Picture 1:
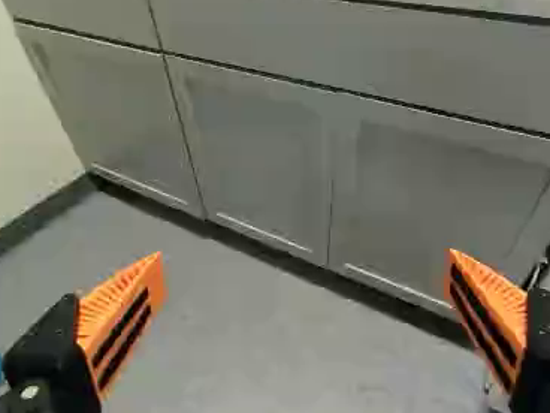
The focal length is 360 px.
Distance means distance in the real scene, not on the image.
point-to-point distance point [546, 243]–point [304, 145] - 18.6 inches
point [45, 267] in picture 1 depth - 44.2 inches
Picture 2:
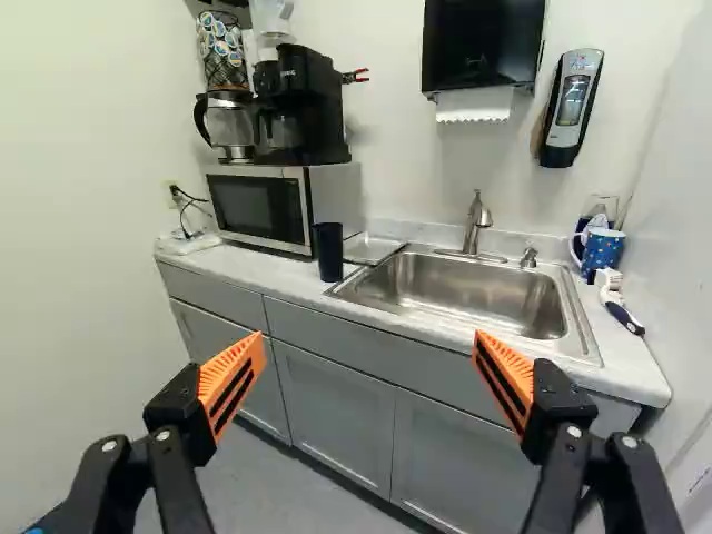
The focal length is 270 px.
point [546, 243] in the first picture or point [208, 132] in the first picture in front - point [546, 243] in the first picture
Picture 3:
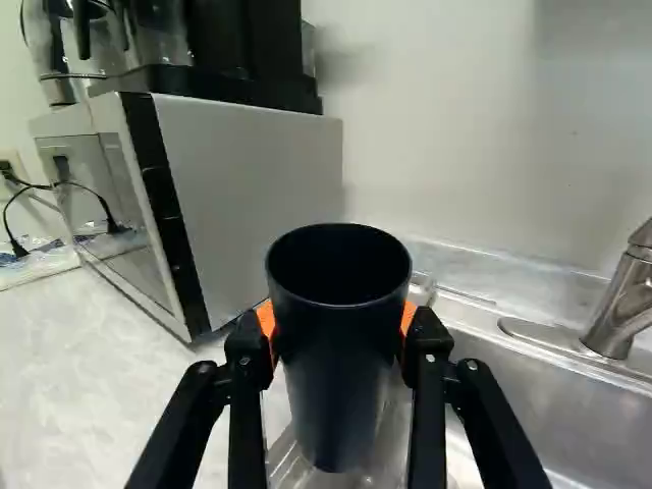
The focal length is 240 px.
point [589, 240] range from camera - 15.4 inches
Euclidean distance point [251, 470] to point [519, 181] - 20.5 inches
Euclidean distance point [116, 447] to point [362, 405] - 11.3 inches
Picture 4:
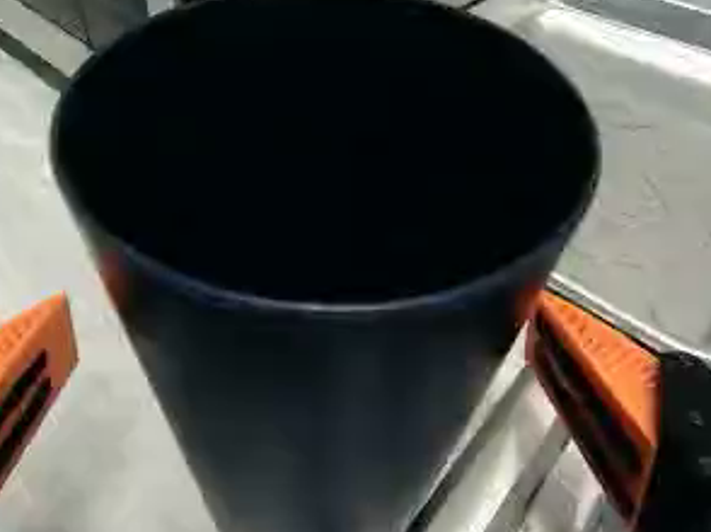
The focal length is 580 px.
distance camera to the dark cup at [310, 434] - 3.6 inches
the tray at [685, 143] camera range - 14.2 inches
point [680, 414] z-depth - 4.7 inches
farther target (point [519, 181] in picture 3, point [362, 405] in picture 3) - point [519, 181] in picture 3
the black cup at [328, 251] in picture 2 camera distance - 27.9 inches
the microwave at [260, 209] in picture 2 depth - 34.9 inches
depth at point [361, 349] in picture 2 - 26.0 inches
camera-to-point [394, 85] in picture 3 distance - 18.2 inches
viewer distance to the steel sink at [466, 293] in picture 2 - 36.1 inches
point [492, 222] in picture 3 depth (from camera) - 18.0 inches
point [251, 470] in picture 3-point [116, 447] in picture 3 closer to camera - point [251, 470] in picture 3
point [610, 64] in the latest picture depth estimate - 16.6 inches
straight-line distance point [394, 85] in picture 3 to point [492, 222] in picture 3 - 12.7 inches
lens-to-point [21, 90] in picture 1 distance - 42.7 inches
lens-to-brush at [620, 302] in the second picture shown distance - 24.1 inches
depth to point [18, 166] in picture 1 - 45.8 inches
